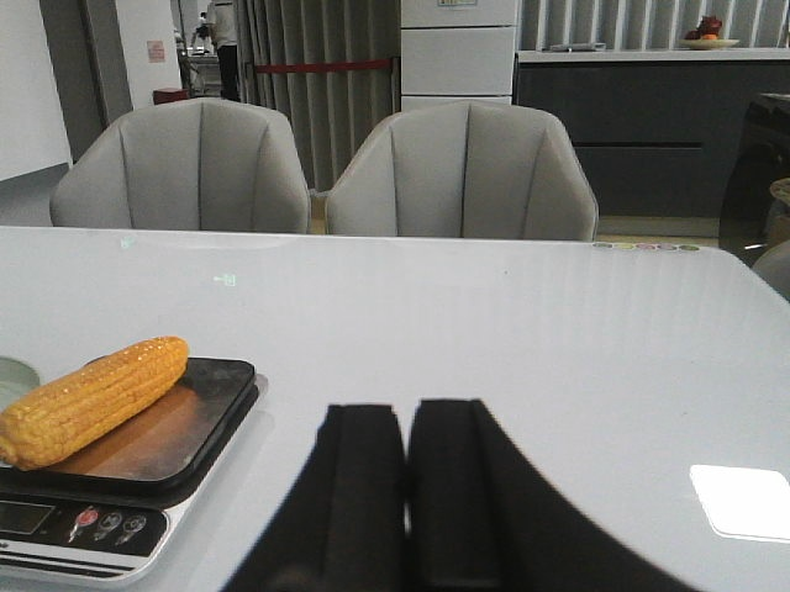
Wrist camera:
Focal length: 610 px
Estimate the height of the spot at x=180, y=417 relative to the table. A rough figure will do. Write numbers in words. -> Forty millimetres.
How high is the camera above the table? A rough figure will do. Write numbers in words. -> Two hundred seventy-four millimetres.
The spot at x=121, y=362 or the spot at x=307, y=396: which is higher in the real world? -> The spot at x=121, y=362.
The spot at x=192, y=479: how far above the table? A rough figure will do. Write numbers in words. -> Twenty-nine millimetres.
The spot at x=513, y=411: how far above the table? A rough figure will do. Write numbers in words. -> Zero millimetres.
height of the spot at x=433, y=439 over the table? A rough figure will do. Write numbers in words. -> Two hundred ten millimetres.
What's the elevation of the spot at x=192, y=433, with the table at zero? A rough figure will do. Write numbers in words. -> Forty millimetres.
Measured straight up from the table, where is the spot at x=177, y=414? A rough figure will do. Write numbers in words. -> Forty millimetres.
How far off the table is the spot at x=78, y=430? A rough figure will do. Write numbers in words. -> Fifty-eight millimetres.
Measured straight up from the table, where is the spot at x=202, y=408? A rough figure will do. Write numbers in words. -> Thirty-nine millimetres.
